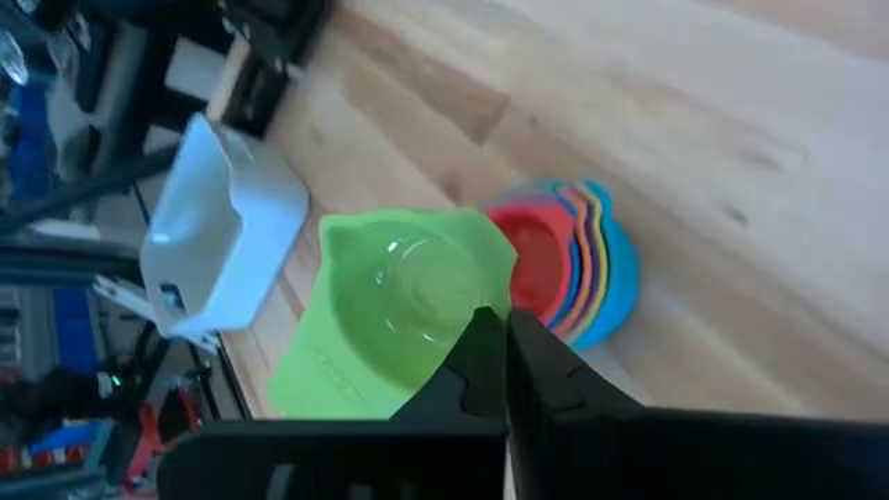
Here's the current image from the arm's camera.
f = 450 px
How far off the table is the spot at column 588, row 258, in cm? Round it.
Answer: 6
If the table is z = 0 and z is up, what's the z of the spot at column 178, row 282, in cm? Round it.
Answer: 5
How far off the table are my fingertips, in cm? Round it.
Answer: 16
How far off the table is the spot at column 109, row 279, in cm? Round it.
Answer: 10
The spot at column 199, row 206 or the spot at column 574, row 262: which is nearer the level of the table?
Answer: spot at column 199, row 206
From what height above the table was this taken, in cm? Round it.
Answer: 25
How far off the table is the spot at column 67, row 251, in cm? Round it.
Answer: 14
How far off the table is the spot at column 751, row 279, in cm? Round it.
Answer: 0
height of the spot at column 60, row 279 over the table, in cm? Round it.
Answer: 14
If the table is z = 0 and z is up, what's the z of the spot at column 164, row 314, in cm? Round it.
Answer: 7
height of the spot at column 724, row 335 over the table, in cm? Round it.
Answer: 0
